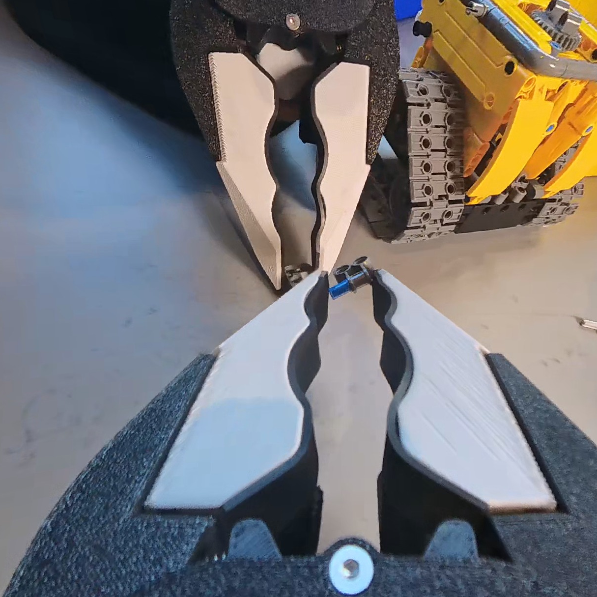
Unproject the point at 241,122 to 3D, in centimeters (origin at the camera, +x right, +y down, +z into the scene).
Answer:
(-2.2, -7.3, 17.4)

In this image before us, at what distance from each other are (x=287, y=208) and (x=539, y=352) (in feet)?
0.568

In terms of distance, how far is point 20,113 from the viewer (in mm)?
242

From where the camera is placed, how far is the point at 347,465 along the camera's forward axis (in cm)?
16.1

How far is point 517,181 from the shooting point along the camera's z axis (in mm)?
230

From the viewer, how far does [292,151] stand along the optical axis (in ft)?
0.902

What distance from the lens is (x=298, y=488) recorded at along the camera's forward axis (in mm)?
71

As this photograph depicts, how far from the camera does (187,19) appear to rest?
0.540 ft

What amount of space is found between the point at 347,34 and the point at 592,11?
46.0 centimetres

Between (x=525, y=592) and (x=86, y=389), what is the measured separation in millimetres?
160

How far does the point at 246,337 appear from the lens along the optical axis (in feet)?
0.337

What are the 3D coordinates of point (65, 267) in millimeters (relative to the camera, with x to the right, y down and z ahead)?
(-100, -13, 193)

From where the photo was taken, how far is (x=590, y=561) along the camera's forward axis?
0.161 ft

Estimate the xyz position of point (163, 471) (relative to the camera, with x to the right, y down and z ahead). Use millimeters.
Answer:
(-22, 30, 71)

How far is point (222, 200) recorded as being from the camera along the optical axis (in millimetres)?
235
